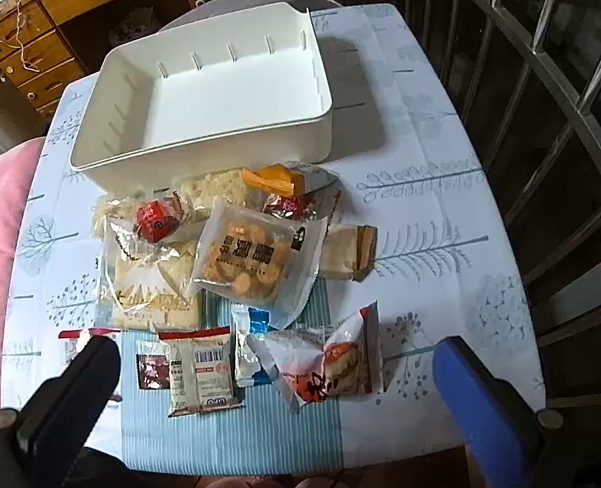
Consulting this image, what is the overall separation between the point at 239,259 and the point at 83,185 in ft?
1.052

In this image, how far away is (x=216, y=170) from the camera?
0.423 metres

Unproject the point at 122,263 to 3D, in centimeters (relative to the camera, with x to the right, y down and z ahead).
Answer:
(-19.5, 2.3, 37.8)

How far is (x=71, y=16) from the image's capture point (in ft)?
3.154

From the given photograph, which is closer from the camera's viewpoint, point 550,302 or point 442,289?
point 442,289

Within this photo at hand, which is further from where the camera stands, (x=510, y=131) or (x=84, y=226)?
(x=510, y=131)

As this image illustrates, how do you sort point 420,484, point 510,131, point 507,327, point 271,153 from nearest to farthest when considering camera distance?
point 507,327 < point 271,153 < point 510,131 < point 420,484

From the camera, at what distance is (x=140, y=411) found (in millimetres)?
345

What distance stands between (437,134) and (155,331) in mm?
410

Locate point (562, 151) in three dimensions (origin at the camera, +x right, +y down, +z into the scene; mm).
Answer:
(371, -123, 417)

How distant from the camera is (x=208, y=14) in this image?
0.941m

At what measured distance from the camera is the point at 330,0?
71.0 centimetres

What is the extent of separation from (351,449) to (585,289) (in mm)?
405

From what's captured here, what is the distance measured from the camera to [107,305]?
1.259 feet

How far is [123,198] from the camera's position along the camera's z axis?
428 mm

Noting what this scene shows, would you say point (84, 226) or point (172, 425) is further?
point (84, 226)

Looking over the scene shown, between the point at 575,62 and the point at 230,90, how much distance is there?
1.635 feet

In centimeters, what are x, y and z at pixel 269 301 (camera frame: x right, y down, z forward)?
(-2.7, 5.1, 32.7)

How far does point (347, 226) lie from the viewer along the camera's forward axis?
390 mm

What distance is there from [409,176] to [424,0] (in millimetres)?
576

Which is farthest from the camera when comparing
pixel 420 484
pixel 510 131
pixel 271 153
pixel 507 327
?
pixel 420 484

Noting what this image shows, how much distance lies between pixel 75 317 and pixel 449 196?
1.556ft

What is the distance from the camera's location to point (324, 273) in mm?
373
